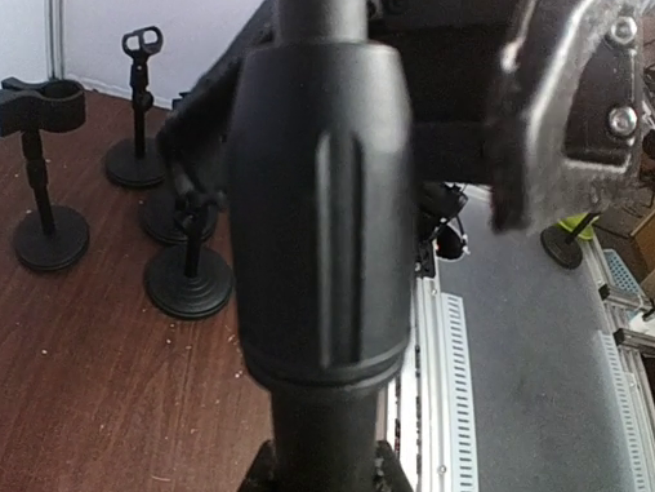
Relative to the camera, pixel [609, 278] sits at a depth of 84 cm.
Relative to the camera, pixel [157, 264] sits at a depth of 53 cm.
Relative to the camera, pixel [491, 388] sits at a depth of 57 cm.
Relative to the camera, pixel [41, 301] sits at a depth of 45 cm.
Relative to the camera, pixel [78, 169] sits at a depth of 60 cm.
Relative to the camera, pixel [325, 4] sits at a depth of 4 cm.
